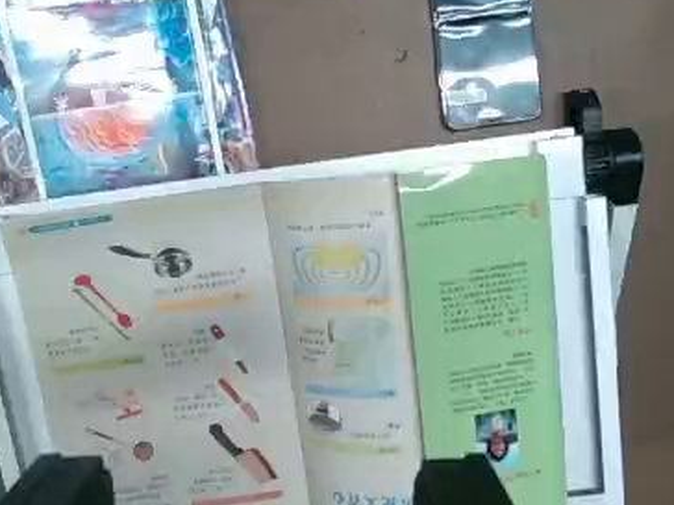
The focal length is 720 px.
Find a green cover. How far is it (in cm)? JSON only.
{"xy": [473, 217], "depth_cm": 40.5}
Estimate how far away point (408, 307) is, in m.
0.413
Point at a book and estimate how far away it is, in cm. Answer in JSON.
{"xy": [262, 350], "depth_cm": 46.4}
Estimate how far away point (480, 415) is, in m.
0.423
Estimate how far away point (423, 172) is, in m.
0.397
